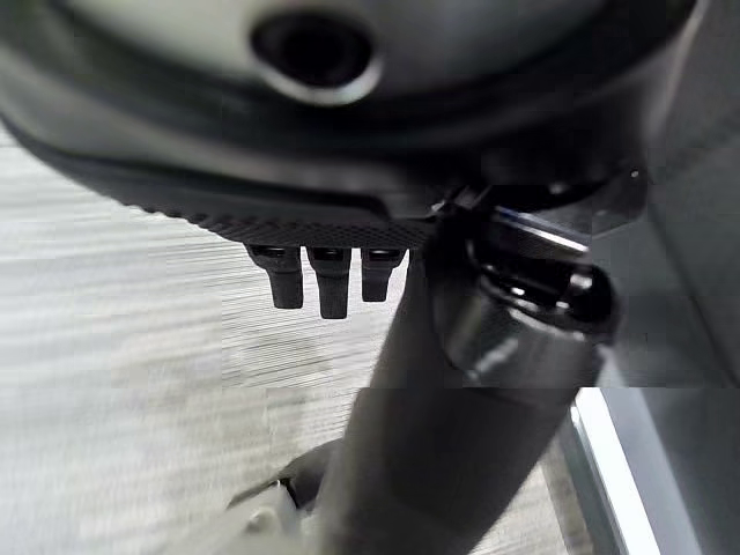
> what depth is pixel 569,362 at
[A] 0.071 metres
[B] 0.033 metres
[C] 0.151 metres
A
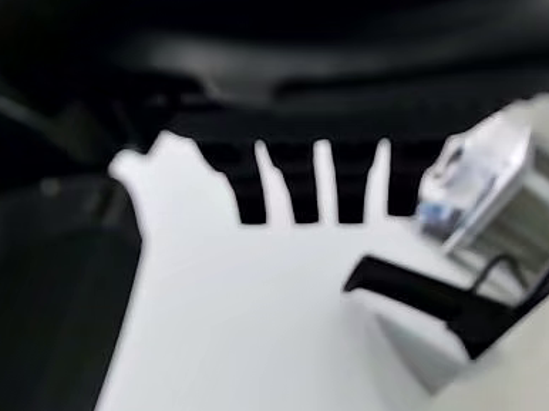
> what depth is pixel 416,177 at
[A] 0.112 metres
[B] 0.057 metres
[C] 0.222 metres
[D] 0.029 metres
A
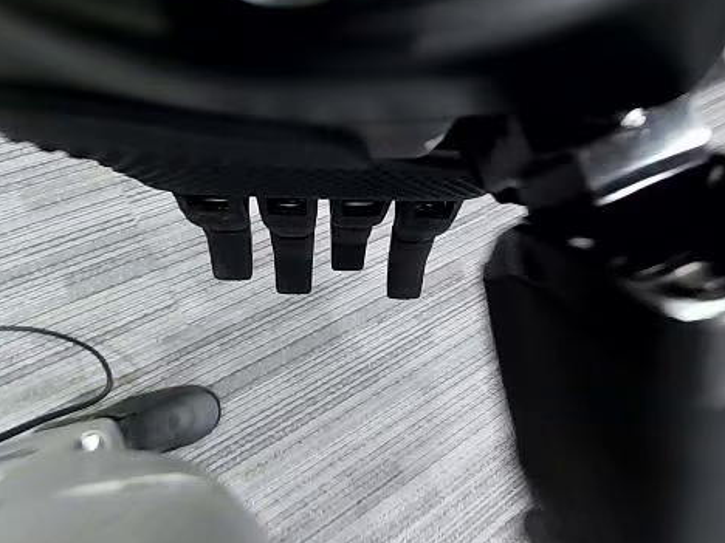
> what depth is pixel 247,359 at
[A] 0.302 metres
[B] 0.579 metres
B
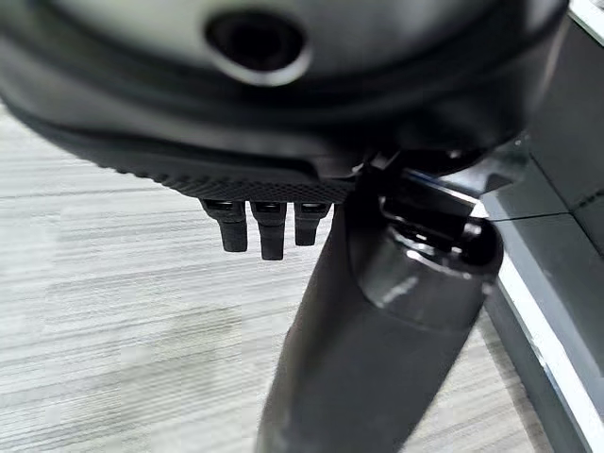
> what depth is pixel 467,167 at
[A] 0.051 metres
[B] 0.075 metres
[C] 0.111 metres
B
